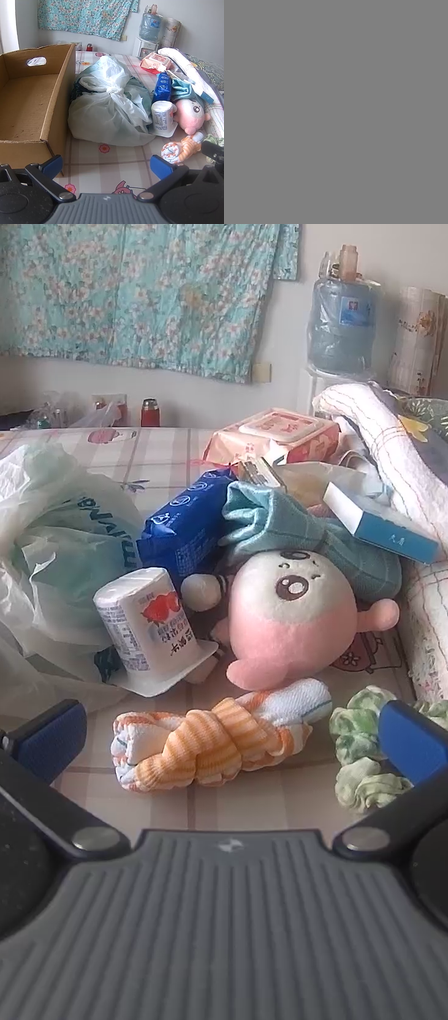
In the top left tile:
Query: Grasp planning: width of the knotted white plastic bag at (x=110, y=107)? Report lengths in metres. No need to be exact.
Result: Roughly 0.17 m.
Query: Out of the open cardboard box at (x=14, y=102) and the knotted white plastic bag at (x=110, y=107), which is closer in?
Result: The knotted white plastic bag.
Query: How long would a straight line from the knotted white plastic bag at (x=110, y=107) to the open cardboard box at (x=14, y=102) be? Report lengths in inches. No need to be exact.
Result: Roughly 11 in.
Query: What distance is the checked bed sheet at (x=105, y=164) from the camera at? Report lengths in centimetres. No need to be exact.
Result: Roughly 25 cm.
